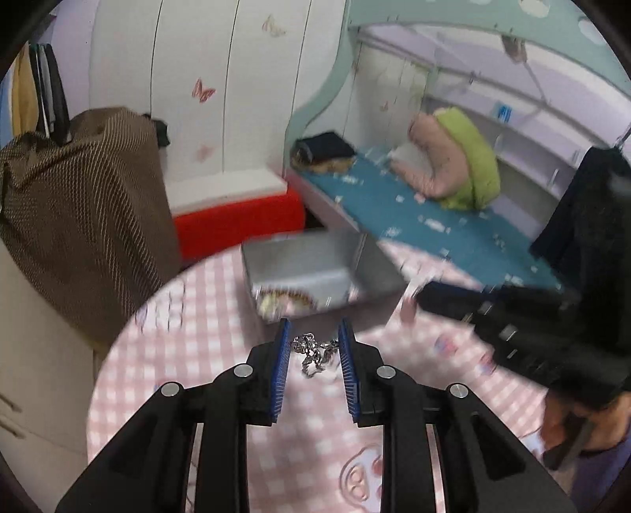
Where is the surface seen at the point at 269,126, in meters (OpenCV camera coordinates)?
(-0.275, -0.809, 1.256)

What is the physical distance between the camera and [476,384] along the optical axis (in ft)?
0.690

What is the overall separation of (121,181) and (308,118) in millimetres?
1197

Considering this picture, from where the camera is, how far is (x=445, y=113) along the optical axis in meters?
1.139

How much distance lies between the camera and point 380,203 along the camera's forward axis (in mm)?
1138

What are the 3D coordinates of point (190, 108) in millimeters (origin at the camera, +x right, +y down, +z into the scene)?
(-653, -806, 950)

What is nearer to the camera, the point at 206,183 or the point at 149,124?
the point at 149,124

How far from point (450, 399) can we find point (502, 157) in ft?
5.917

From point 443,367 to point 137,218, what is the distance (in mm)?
708

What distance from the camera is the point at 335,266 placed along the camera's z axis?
1.011ft

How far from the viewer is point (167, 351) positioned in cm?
20.4

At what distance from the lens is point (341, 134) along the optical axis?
150.8 centimetres

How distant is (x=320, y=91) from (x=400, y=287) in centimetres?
145.8

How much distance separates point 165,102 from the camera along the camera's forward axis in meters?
0.852

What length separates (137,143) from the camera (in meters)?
0.525

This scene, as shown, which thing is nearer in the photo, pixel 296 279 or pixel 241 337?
pixel 241 337

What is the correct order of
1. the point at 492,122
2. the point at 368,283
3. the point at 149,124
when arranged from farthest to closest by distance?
the point at 492,122 → the point at 149,124 → the point at 368,283

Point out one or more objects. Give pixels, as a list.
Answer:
- silver chain (311,353)
